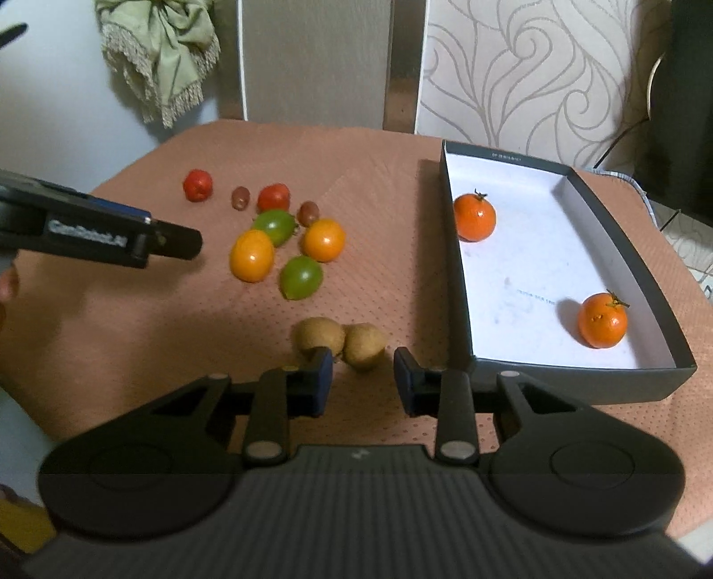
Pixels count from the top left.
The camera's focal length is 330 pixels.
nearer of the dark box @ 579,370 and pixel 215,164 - the dark box @ 579,370
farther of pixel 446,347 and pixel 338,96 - pixel 338,96
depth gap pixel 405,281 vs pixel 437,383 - 5.3 in
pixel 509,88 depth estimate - 19.7 in
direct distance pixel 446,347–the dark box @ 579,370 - 3.2 in
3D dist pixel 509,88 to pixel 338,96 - 12.5 in
